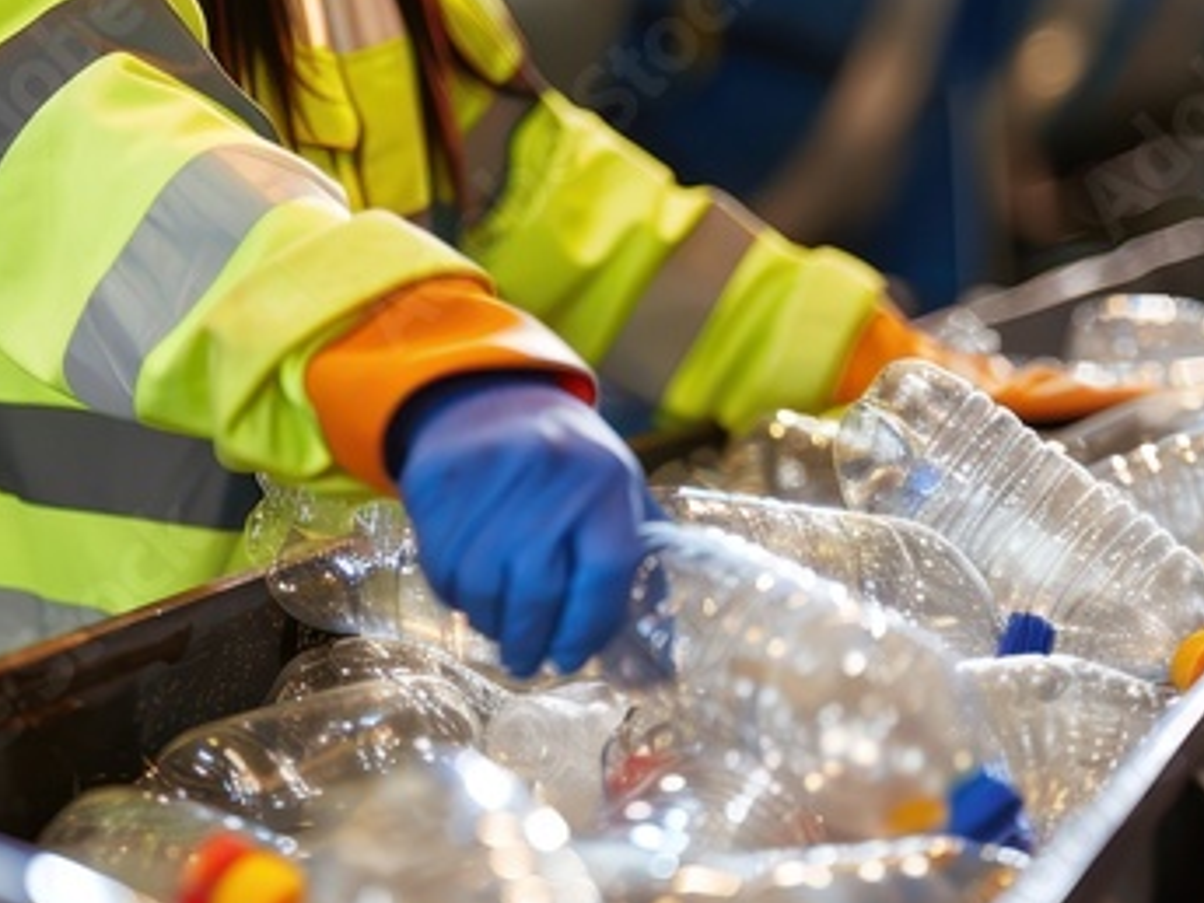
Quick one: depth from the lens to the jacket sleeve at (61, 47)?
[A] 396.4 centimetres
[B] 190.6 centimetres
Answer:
B
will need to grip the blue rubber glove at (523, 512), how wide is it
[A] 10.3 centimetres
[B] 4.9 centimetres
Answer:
A
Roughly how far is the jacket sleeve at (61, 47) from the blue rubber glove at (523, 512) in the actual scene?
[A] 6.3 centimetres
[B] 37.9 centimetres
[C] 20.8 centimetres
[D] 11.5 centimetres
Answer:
B
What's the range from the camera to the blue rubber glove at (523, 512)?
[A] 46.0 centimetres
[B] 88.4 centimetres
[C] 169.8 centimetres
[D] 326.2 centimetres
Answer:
C
